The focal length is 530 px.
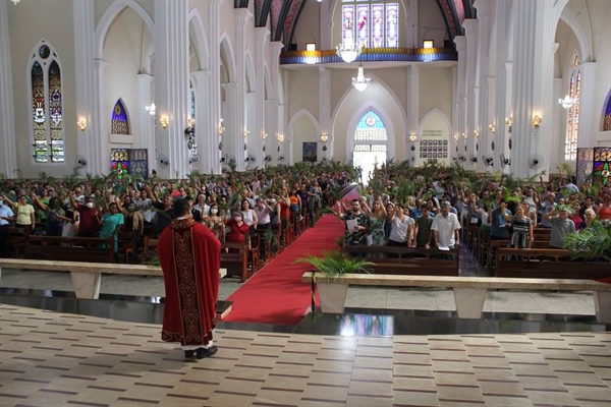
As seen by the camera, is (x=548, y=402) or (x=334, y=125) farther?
(x=334, y=125)

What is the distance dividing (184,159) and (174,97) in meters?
2.21

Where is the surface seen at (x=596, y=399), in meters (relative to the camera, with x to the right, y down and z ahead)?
(2.22, 1.50, 4.07)

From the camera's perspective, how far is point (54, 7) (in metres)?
20.3

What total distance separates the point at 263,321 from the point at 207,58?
1760 cm

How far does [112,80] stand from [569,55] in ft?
72.8

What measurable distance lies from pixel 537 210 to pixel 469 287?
6.73m

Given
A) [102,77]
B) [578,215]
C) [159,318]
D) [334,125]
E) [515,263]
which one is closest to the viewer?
[159,318]

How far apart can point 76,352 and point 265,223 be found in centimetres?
659

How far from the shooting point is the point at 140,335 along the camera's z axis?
225 inches

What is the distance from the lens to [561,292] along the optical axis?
826 centimetres

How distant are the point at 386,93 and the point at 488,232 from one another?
1188 inches

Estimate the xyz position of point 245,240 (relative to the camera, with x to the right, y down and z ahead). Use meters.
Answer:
(-1.06, 0.66, 9.44)

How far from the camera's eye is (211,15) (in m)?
22.7

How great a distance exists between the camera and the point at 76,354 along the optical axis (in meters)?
5.11

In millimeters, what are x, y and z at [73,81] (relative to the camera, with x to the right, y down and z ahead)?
(-8897, -4673, 20453)

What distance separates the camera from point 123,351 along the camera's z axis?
5.21 meters

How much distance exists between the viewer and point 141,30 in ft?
84.3

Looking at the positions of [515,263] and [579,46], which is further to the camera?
[579,46]

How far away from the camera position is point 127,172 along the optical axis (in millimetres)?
23766

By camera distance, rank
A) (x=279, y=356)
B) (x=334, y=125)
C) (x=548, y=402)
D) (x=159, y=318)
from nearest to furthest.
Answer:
(x=548, y=402) → (x=279, y=356) → (x=159, y=318) → (x=334, y=125)

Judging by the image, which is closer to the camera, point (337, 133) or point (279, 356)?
point (279, 356)

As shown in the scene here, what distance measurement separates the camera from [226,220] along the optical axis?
10172 millimetres
